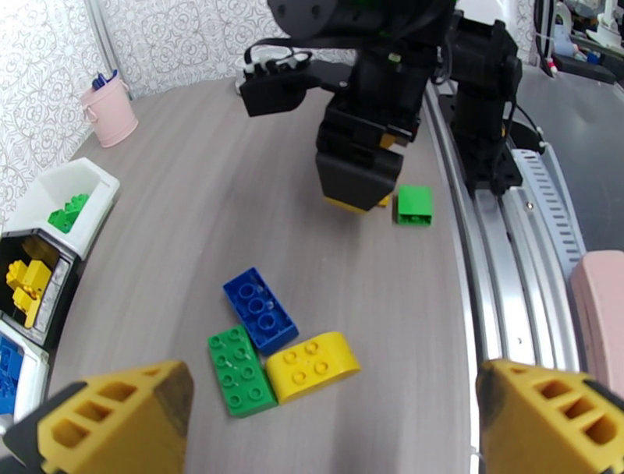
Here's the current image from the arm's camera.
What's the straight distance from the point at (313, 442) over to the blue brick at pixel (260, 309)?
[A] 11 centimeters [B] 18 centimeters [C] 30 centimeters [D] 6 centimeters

A

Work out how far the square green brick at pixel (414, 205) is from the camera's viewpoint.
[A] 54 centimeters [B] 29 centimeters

B

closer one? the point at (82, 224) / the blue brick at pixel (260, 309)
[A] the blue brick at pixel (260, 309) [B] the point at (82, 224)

A

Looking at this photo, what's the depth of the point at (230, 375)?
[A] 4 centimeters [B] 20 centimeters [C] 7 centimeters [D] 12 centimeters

B

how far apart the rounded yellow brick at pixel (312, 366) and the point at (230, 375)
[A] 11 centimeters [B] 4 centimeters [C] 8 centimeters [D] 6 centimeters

D

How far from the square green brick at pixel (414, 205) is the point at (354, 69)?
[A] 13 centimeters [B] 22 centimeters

A

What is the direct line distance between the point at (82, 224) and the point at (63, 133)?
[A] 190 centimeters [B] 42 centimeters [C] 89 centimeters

B

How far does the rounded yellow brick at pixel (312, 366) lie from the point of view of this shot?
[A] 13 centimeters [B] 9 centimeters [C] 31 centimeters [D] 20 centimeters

D

